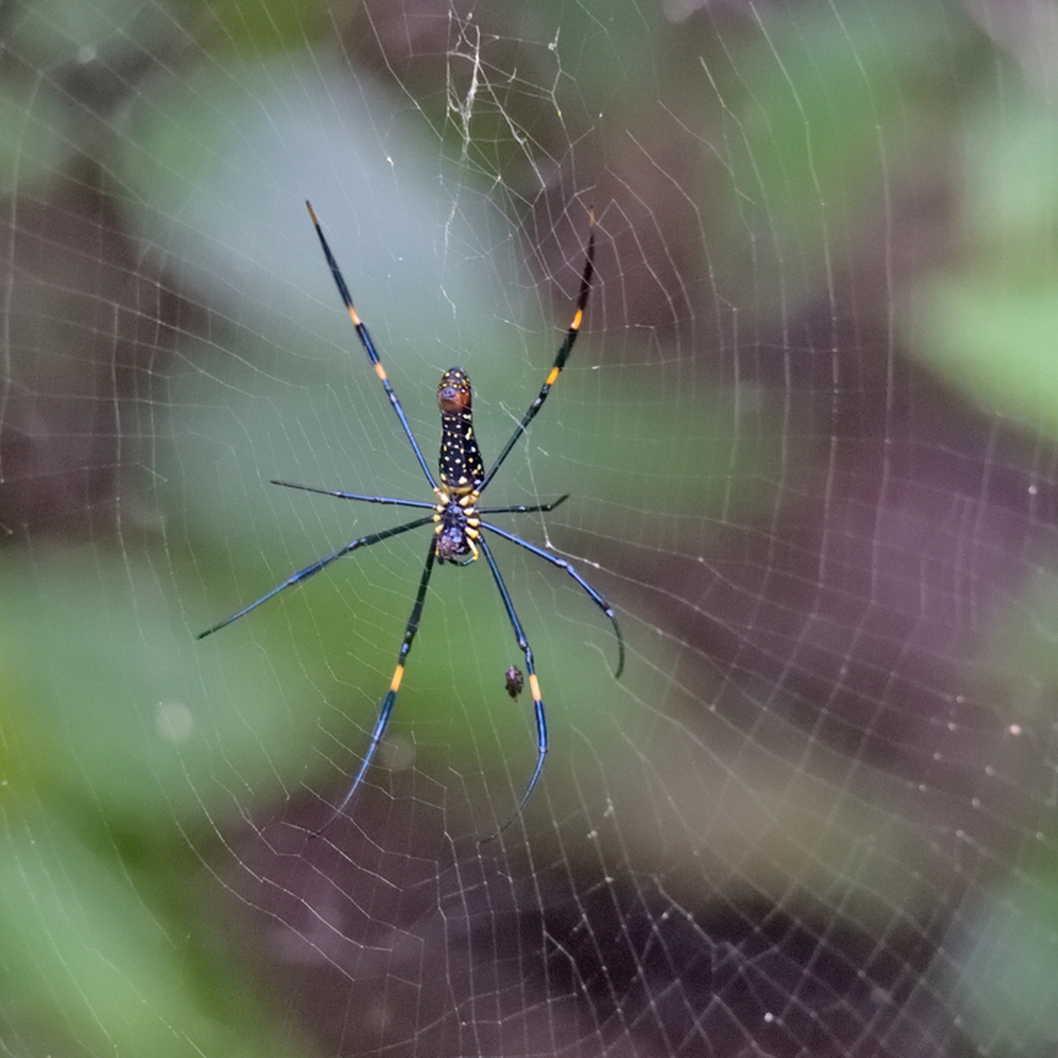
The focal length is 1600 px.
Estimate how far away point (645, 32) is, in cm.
30.8
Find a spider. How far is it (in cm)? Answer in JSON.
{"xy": [454, 518], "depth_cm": 34.2}
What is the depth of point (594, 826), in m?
0.346
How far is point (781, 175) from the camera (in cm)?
30.0
